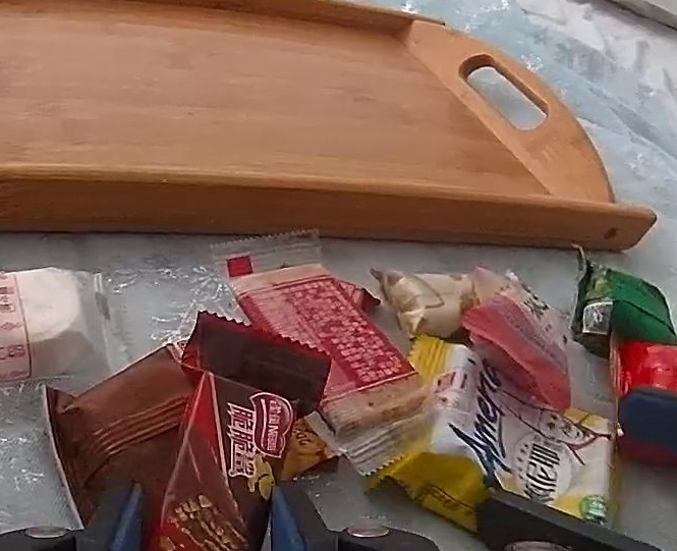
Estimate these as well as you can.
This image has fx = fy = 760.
Which of the spot at (510, 435) and the spot at (374, 188) is at the front, depth-wise? Closer: the spot at (510, 435)
How far back from the lens is the spot at (236, 233)? Roughly 28.7 centimetres.
Quick check: how far is the spot at (676, 296) from the spot at (374, 188)? roughly 17.3 centimetres
